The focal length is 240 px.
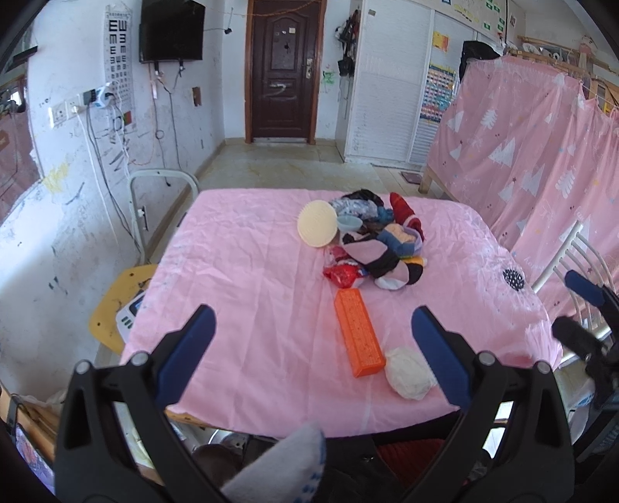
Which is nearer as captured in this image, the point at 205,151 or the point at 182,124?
the point at 182,124

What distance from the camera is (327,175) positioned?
223.0 cm

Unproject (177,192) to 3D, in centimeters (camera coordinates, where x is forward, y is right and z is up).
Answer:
(160.5, -104.9, 40.6)

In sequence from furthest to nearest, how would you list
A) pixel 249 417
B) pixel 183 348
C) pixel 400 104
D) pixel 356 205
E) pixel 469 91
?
1. pixel 400 104
2. pixel 469 91
3. pixel 356 205
4. pixel 249 417
5. pixel 183 348

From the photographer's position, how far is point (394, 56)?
170.3 centimetres

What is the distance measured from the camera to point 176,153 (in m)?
1.50

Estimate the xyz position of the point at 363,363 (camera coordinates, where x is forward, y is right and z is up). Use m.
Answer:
(0.182, 0.043, -0.102)

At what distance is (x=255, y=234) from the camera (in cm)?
33.6

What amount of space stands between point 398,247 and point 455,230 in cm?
17.7

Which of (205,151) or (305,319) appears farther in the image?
(205,151)

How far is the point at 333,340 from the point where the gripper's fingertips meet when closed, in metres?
0.11

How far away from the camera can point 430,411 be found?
6.16 inches

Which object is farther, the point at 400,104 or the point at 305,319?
the point at 400,104

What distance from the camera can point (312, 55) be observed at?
85.61 inches

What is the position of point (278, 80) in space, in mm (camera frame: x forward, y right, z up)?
(2363, -414, 1981)

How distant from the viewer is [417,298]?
269mm

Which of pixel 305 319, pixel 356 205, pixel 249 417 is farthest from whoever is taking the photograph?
pixel 356 205

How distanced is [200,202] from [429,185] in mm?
2197

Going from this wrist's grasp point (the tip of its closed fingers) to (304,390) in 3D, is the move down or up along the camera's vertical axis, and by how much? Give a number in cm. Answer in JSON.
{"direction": "down", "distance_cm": 9.2}

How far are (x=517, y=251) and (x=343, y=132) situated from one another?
2.11m

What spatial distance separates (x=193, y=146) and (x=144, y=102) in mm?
868

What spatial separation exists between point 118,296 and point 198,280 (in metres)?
0.56

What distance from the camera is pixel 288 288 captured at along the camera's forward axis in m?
0.27

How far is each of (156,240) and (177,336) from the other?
1.58 m

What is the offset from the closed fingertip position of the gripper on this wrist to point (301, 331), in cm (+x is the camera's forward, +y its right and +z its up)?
(9.6, -1.0, -5.1)

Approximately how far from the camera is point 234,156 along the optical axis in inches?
97.22

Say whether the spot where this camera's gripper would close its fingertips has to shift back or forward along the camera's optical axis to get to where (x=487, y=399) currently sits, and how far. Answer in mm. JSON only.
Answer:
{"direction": "back", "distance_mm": 88}
